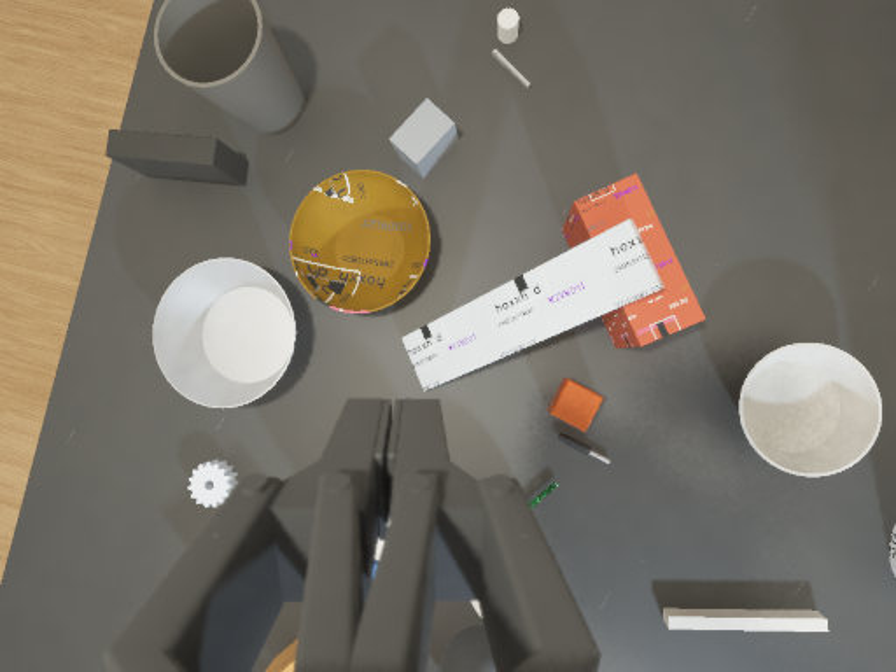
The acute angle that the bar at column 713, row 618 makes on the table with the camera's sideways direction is 2°.
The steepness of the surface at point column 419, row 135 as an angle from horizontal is 0°.
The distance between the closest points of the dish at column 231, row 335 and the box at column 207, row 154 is 0.072 meters.
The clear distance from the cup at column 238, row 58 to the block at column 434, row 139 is 0.090 meters.
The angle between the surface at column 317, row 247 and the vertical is 45°.
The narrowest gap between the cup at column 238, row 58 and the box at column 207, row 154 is 0.023 meters.
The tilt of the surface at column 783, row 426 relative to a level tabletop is 0°.
